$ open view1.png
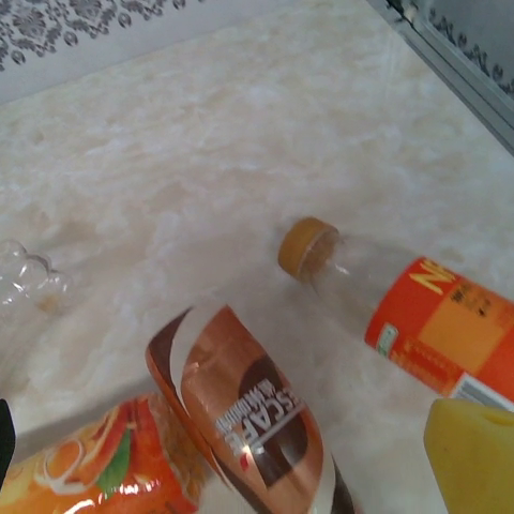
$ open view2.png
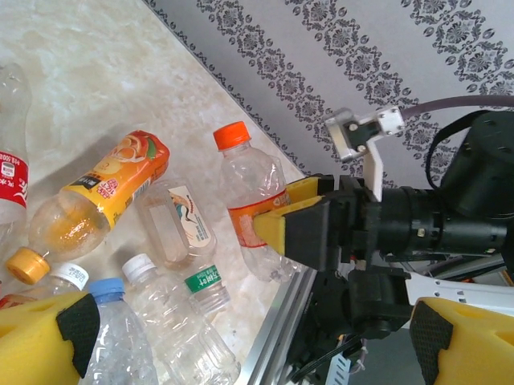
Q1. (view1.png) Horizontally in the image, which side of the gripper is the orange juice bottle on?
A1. Right.

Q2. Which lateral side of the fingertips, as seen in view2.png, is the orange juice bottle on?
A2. Left.

